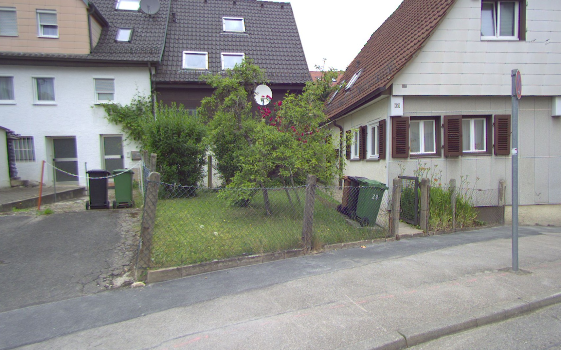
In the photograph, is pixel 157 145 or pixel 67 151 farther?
pixel 67 151

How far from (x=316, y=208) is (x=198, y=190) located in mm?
4851

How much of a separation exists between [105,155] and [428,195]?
12987 millimetres

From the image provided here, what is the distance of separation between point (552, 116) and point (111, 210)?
37.9 ft

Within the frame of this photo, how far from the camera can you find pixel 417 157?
868 centimetres

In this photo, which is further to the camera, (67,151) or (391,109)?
(67,151)

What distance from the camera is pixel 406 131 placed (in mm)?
8815

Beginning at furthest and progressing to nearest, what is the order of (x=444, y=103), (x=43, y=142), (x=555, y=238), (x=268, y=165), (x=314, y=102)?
1. (x=43, y=142)
2. (x=444, y=103)
3. (x=555, y=238)
4. (x=314, y=102)
5. (x=268, y=165)

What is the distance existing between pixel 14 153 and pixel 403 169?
15.3 metres

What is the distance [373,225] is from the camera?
653 centimetres

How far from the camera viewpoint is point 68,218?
5.99m

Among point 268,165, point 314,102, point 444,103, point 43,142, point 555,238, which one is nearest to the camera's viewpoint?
point 268,165

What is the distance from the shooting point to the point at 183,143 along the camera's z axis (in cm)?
888

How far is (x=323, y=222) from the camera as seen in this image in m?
6.61

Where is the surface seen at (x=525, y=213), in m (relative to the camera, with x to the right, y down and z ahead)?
(6.87, 1.03, 9.02)

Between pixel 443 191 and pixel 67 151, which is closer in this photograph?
pixel 443 191

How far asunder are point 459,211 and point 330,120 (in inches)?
302

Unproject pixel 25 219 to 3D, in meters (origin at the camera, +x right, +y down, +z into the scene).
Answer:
(-4.58, 0.78, 5.79)

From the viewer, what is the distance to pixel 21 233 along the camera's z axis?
16.1ft

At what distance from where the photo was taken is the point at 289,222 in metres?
6.23

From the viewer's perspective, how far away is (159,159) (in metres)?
8.62

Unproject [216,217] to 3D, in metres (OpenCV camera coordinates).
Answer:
(-1.28, 0.81, 6.39)

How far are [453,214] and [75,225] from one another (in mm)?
8131
